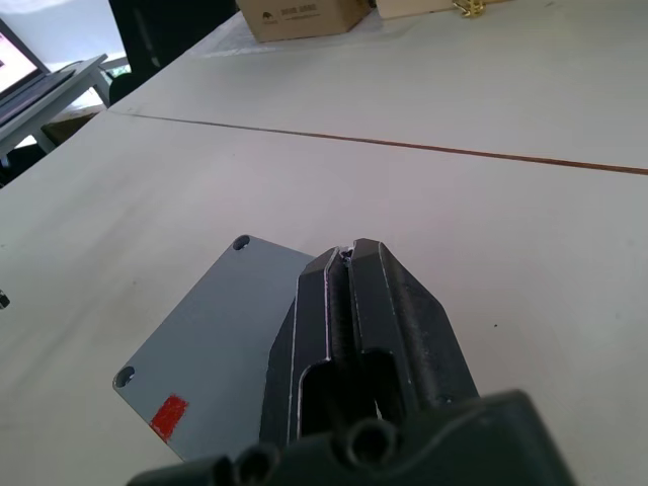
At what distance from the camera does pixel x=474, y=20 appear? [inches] 14.2
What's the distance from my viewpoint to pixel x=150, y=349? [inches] 4.9
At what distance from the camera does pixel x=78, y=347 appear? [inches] 9.7
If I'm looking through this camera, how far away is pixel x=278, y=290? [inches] 5.0
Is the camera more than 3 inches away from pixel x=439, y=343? no
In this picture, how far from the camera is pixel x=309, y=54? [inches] 16.4
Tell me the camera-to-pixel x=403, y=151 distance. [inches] 9.9
